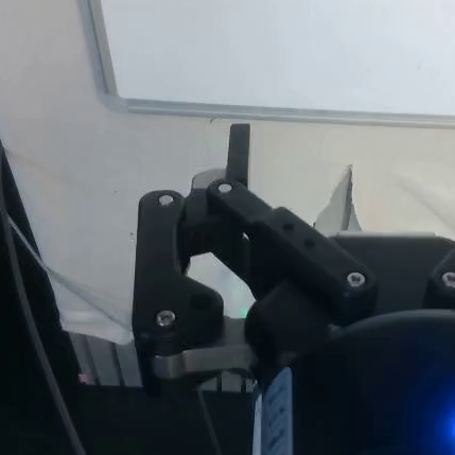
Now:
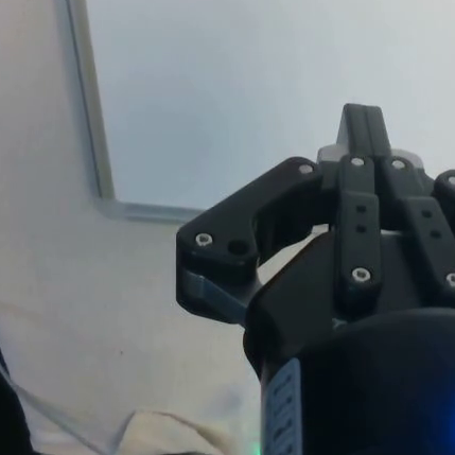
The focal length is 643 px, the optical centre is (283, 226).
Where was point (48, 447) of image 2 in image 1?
[76, 325]
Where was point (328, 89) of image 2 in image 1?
out of view
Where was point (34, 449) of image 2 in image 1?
[63, 328]
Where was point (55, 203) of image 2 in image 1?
[72, 100]
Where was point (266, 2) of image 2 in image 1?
out of view
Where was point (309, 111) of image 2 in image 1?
[261, 13]
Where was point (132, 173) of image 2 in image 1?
[129, 71]
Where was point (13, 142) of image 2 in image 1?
[37, 49]
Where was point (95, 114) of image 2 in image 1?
[99, 22]
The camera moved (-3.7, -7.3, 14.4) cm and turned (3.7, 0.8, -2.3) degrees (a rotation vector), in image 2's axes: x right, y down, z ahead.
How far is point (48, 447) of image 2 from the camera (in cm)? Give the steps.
Match in image 1: (76, 325)
Lens distortion: small
With the camera's turn undone = (76, 325) rotated by (-3.7, -0.8, 2.3) degrees = (59, 360)
Disparity in y = 360 - 447 = -87 px
Pixels from centre = 360 - 226 = 134 px
Depth = (focal length * move down - pixels from centre * move ahead) / disparity = (643 * (-7.3) - 134 * 14.4) / (-87) = (-4693.9 - 1929.6) / (-87) = -6623.5 / (-87) = 76.1 cm
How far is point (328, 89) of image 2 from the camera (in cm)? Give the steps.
Match in image 1: out of view, so can't triangulate
Depth ≈ 41.4 cm
